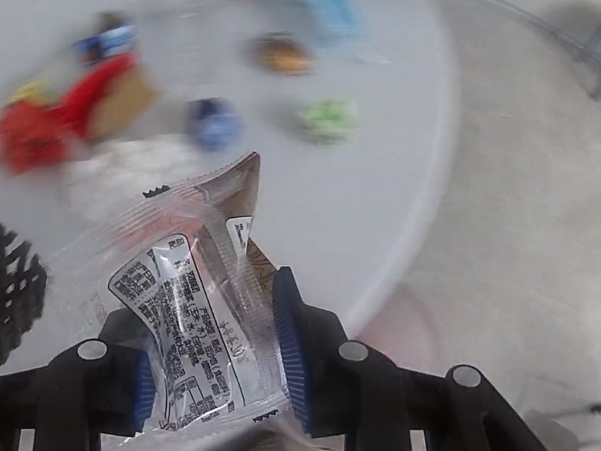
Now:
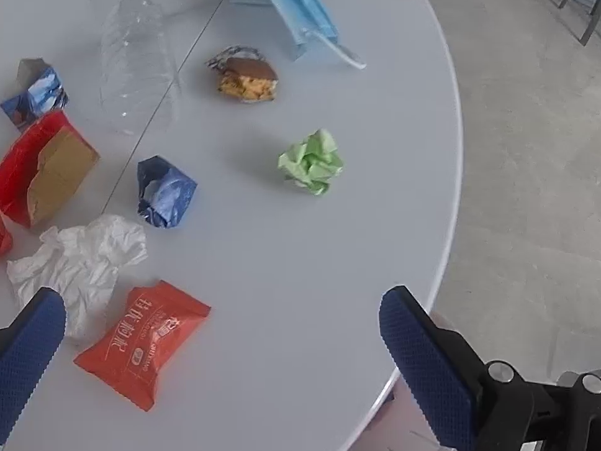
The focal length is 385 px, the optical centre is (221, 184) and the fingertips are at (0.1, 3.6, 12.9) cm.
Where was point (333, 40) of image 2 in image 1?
[361, 40]
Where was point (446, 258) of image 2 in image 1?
[418, 215]
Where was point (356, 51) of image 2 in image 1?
[377, 52]
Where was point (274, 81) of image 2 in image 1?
[308, 62]
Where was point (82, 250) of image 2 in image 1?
[137, 157]
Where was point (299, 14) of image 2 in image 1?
[334, 16]
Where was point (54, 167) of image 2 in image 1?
[123, 93]
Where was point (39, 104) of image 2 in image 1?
[112, 47]
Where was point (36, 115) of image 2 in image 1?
[108, 55]
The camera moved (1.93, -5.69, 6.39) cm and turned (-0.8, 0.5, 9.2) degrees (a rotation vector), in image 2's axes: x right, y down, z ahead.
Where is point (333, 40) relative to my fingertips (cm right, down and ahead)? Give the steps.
Match in image 1: (361, 40)
Lens distortion: too large to triangulate
Estimated depth ≈ 28.3 cm
Right of the camera ≈ 9.0 cm
Down from the camera ≈ -11.6 cm
Offset = (right, down, depth) − fingertips = (9.0, -11.6, 28.3) − (0.1, 3.6, 12.9) = (8.9, -15.2, 15.4) cm
Would the fingertips close on that exact spot? no
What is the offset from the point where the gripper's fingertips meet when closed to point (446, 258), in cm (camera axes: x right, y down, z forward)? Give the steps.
Match in image 1: (418, 215)
Lens distortion: too large to triangulate
Estimated depth ≈ 21.7 cm
Right of the camera ≈ 14.7 cm
Down from the camera ≈ 4.8 cm
Offset = (right, down, depth) − fingertips = (14.7, 4.8, 21.7) − (0.1, 3.6, 12.9) = (14.6, 1.2, 8.8) cm
Would the fingertips close on that exact spot? no
